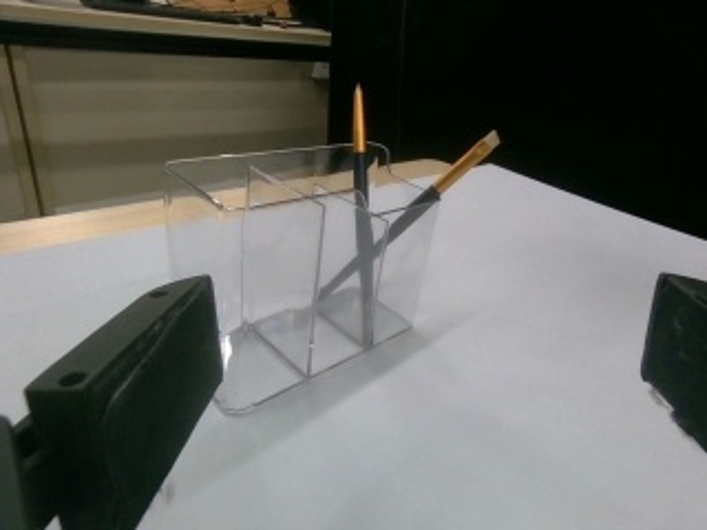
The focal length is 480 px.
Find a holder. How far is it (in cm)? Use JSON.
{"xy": [310, 250], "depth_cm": 20.0}
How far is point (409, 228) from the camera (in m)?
0.246
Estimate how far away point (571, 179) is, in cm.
104.8
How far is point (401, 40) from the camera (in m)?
1.338
